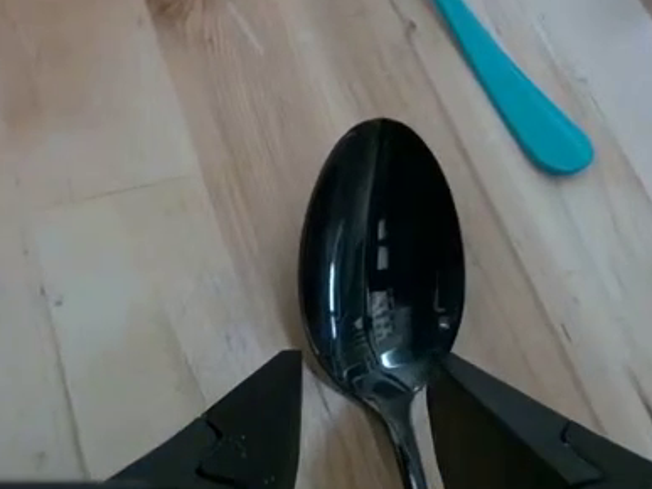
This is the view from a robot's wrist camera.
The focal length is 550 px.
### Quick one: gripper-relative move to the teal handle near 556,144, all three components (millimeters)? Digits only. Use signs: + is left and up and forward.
[-64, +36, +77]

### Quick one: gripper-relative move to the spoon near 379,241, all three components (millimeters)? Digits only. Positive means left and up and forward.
[-4, +20, +25]

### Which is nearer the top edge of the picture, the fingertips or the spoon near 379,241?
the spoon near 379,241

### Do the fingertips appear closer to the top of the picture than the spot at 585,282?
no

